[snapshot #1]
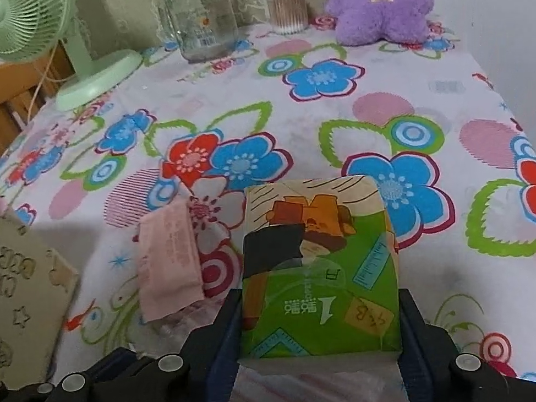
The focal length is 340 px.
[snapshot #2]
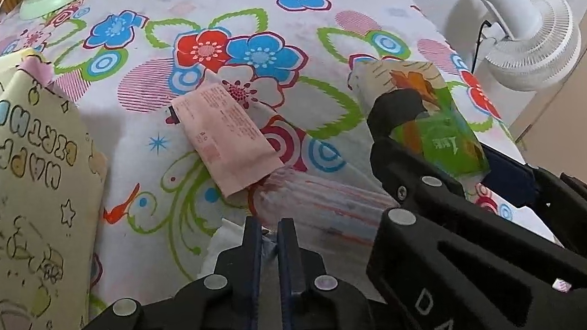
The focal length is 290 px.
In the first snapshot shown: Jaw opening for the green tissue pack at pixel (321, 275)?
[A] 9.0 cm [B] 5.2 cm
[B] 5.2 cm
